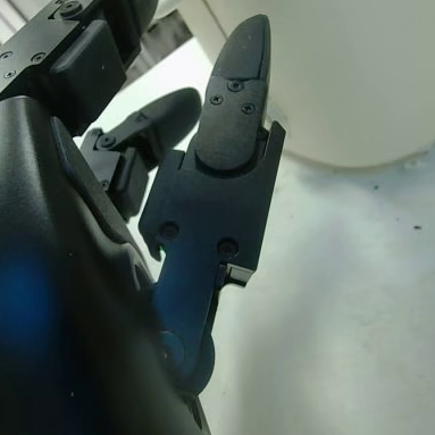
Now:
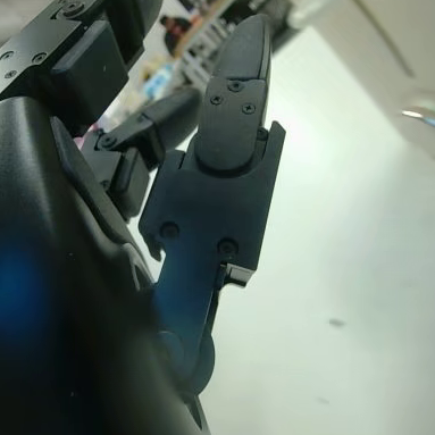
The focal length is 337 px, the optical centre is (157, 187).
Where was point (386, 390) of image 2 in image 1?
hidden
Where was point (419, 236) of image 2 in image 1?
hidden
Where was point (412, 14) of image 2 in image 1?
[239, 21]
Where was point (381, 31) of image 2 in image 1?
[222, 32]
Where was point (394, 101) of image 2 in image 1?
hidden
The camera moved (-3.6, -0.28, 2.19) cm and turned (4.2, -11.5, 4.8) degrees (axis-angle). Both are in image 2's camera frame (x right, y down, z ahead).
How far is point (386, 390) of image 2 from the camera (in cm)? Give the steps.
In image 1: hidden, so can't triangulate
Estimated depth ≈ 15.0 cm
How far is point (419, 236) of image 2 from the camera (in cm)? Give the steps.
In image 1: hidden, so can't triangulate
Estimated depth ≈ 18.1 cm
